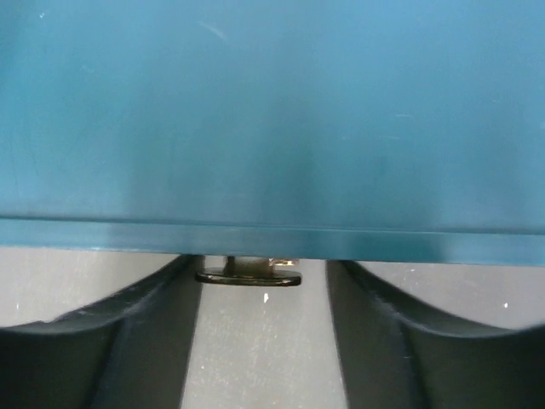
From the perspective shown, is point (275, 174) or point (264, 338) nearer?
point (275, 174)

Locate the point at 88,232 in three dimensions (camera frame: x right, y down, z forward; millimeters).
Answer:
(-52, 7, 93)

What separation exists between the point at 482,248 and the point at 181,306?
0.090 meters

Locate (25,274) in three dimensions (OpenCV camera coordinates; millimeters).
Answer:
(-196, 54, 262)

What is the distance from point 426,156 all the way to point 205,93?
6.2 centimetres

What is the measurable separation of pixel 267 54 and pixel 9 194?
0.085 metres

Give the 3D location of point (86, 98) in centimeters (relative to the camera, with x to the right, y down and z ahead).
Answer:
(-5.4, -3.2, 9.7)

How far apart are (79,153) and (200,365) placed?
20.0cm

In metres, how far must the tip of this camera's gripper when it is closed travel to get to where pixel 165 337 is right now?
0.064

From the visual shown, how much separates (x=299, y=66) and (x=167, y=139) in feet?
0.137

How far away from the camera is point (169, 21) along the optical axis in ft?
0.317

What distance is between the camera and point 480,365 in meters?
0.046

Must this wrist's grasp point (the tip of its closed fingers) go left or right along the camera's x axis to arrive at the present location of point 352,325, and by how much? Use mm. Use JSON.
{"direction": "right", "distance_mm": 28}

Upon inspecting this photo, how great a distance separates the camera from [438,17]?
0.291 ft

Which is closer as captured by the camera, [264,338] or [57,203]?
[57,203]

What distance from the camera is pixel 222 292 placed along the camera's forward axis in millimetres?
248

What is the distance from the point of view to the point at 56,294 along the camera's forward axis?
0.258 metres

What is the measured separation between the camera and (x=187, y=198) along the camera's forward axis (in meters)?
0.091

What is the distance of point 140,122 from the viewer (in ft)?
0.311

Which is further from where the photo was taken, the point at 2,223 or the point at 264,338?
the point at 264,338

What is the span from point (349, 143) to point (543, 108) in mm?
50

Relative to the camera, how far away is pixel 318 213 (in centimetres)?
8.6

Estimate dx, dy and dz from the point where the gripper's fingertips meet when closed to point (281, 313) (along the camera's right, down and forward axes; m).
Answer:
(0.010, 0.057, 0.094)

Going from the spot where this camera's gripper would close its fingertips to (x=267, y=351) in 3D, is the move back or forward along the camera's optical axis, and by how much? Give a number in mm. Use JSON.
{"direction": "forward", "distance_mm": 93}

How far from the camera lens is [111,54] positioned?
0.097 metres
